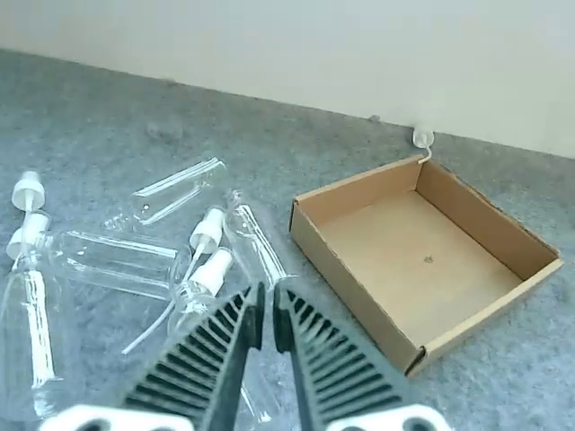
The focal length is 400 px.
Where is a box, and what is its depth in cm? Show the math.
Pixel: (404, 251)
Edge pixels: (365, 172), (484, 320)
Span in the image = sqrt((484 - 365)**2 + (320 - 172)**2) = 190 px
True span ~ 15.7 cm
Distance from the camera = focal length * true span / span in the image = 400 * 15.7 / 190 = 33.1 cm
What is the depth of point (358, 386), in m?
0.083
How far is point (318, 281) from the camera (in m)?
0.328
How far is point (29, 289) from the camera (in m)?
0.300
